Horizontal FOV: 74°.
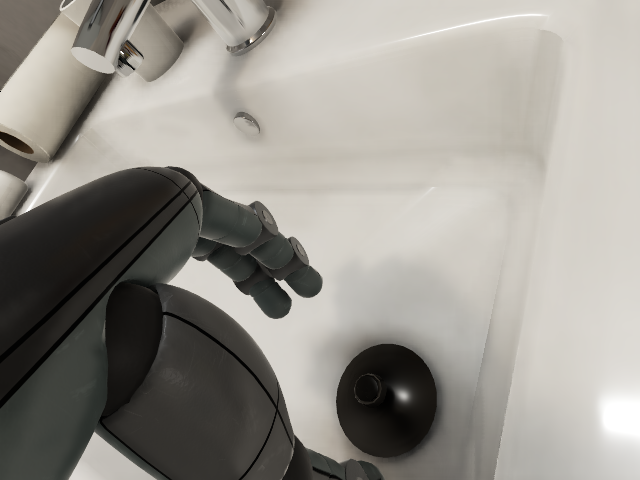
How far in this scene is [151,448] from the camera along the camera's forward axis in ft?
0.274

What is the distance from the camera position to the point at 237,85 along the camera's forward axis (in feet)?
1.094

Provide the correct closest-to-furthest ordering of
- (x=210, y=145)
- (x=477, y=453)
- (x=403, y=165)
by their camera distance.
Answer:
(x=477, y=453)
(x=403, y=165)
(x=210, y=145)

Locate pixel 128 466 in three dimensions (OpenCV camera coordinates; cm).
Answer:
(-10.2, 12.0, 22.6)

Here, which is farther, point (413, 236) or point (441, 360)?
point (413, 236)

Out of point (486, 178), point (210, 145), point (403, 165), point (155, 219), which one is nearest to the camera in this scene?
point (155, 219)

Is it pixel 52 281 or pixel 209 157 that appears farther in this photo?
pixel 209 157

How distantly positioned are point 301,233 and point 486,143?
0.154m

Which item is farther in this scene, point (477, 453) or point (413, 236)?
point (413, 236)

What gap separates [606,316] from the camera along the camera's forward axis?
0.126m

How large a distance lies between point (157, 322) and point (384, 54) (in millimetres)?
224

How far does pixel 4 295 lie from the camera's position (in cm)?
6.5

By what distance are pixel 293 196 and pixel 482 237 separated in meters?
0.171

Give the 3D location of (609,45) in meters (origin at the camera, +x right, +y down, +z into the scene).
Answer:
(0.116, -0.078, 0.170)

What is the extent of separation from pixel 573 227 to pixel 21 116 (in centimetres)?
50.2

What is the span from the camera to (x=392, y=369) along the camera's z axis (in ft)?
0.795

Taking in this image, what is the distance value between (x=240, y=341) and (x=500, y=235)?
0.205m

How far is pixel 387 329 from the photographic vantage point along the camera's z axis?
0.266 m

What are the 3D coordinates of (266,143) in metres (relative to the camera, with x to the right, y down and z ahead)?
(-0.046, -0.084, 0.370)

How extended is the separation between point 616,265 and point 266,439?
0.379 feet

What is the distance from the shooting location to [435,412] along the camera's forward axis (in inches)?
8.93

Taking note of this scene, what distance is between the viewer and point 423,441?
0.223 meters

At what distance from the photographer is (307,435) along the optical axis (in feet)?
0.849
